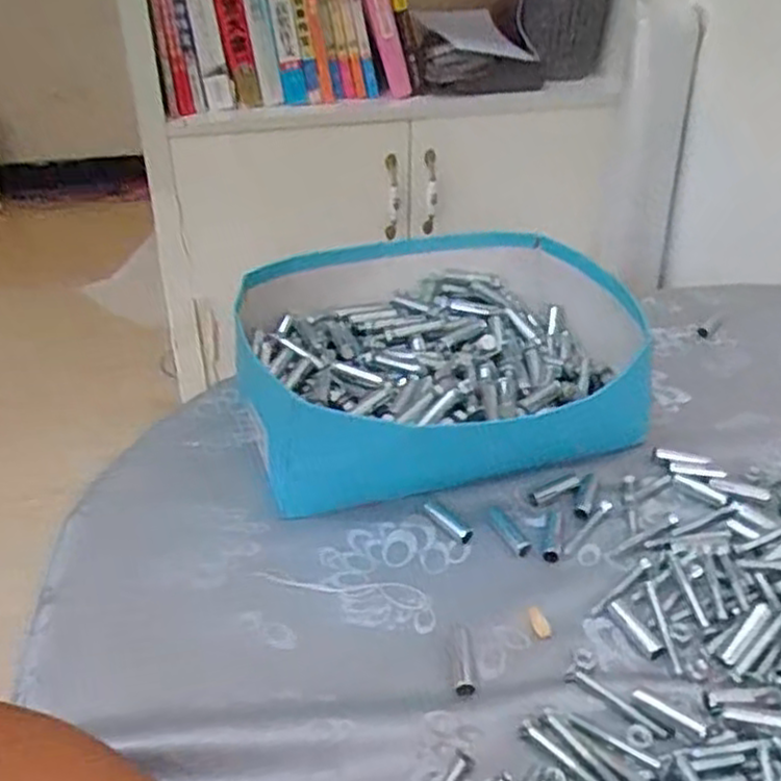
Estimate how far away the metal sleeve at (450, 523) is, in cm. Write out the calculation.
Edges: (424, 503), (469, 541)
Real size ≈ 3.9 cm
Size in pixels = √((469 − 424)² + (541 − 503)²) = 59 px
Focal length ≈ 800 px
Depth = focal length × real size / size in pixels = 800 × 3.9 / 59 = 52.9 cm
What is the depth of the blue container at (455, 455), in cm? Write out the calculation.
Edges: (243, 397), (646, 319)
Real size ≈ 32.1 cm
Size in pixels = √((646 − 243)² + (397 − 319)²) = 410 px
Depth = focal length × real size / size in pixels = 800 × 32.1 / 410 = 62.6 cm
